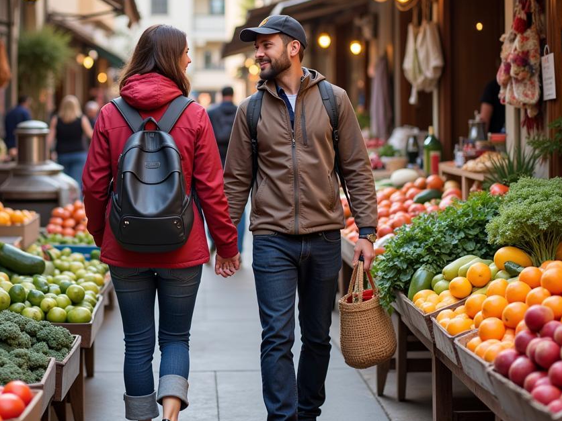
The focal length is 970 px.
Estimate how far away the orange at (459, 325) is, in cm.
477.0
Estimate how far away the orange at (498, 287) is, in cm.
482.8
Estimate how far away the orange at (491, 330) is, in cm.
439.8
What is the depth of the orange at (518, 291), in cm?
463.7
